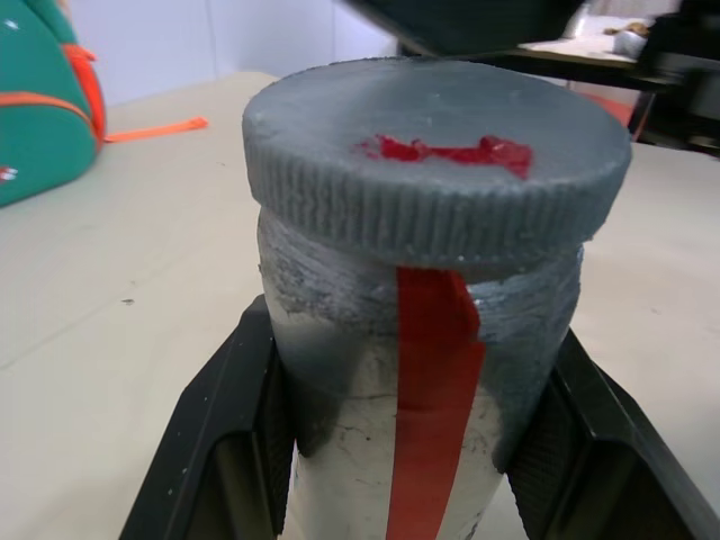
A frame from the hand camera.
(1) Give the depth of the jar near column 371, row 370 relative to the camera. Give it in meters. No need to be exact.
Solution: About 0.06 meters.
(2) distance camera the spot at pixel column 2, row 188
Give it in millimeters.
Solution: Close to 355 millimeters.
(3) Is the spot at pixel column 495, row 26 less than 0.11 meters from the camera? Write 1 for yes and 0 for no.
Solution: 1
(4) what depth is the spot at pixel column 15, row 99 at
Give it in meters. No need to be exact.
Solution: About 0.34 meters.
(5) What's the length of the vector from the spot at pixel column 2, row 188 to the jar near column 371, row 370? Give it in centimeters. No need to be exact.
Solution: Somewhere around 43 centimeters.
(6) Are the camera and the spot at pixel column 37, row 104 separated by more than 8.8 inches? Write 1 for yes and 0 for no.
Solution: 1
